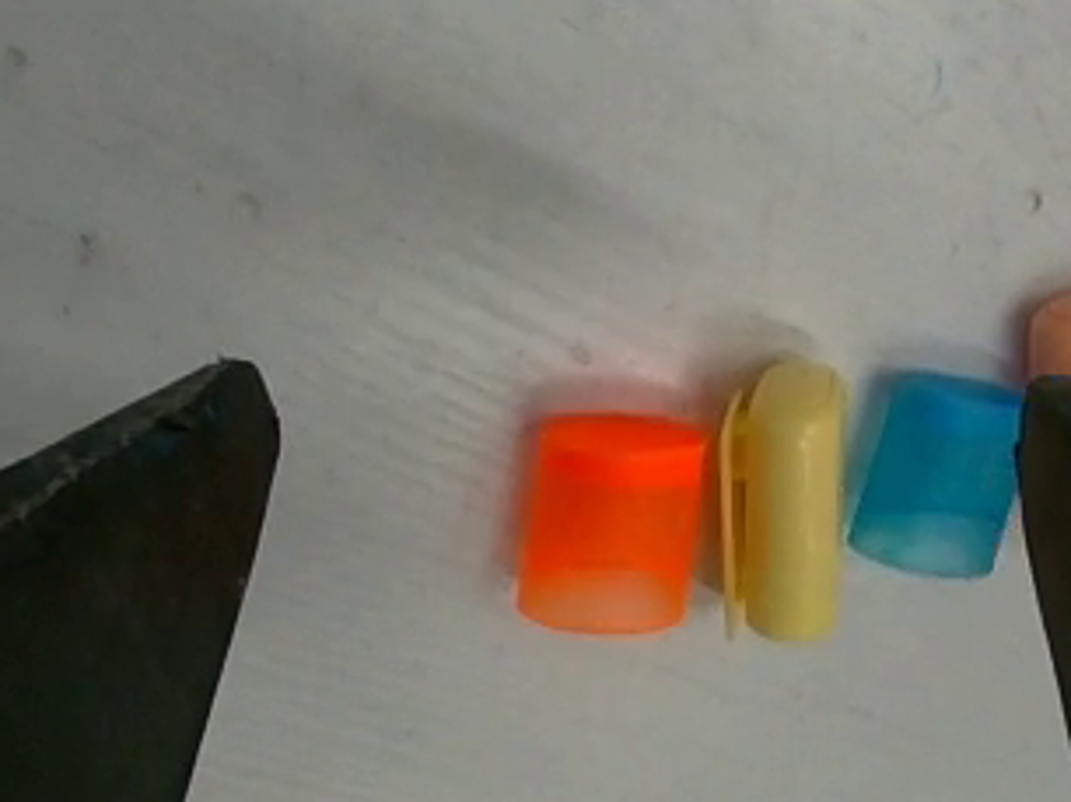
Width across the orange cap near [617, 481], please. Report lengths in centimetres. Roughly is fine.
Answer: 3
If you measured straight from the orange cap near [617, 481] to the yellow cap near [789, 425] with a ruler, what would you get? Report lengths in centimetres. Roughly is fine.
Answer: 3
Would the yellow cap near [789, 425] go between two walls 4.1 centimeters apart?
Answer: yes
